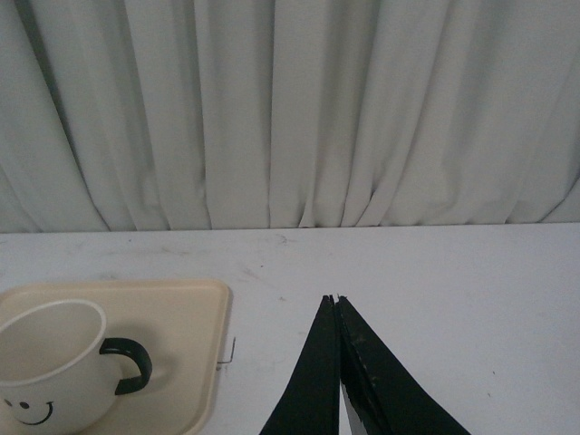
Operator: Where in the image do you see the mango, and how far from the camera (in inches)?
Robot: No mango in view, so I can't say.
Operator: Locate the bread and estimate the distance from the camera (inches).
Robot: I can't find the bread in this picture.
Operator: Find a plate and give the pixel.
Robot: x=195, y=313
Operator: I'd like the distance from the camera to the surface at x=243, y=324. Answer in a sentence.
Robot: The camera's distance to the surface at x=243, y=324 comes out to 16.9 inches.
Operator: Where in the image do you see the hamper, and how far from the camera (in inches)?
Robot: I don't see any hamper in this image.
